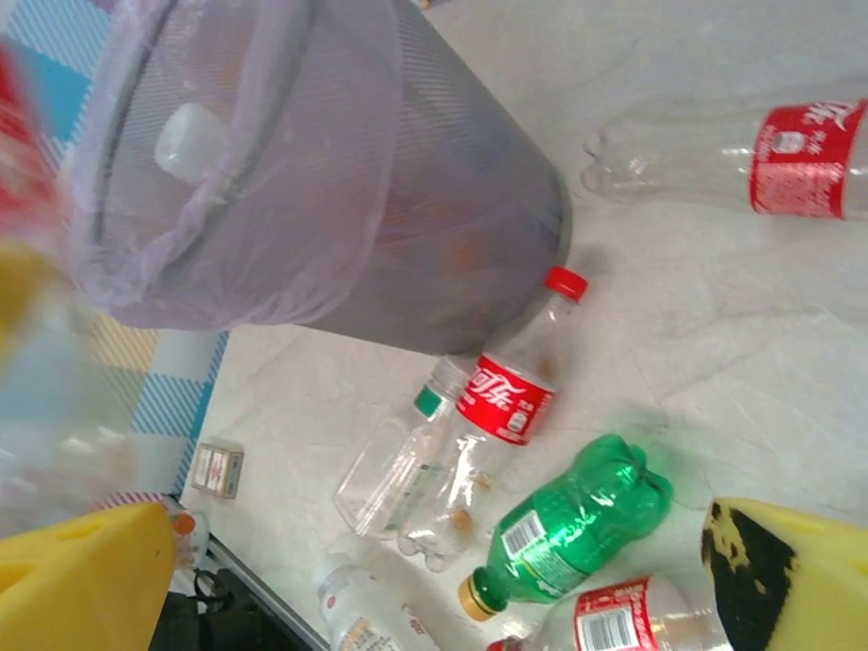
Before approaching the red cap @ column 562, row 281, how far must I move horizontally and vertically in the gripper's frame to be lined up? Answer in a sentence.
The alignment correction needed for the red cap @ column 562, row 281 in the tool frame is 94 millimeters right and 67 millimeters down.

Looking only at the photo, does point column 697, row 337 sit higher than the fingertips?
Yes.

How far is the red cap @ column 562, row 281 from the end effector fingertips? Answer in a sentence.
The separation between the fingertips and the red cap @ column 562, row 281 measures 312 millimeters.

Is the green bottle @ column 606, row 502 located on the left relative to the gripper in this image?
No.

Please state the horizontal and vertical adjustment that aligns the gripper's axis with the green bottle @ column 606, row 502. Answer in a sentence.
In the end effector's frame, pointing the fingers straight at the green bottle @ column 606, row 502 calls for a shift of 103 millimeters right and 157 millimeters down.

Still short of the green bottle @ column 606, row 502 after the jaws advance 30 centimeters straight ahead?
No.

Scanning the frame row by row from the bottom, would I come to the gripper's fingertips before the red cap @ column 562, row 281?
Yes.

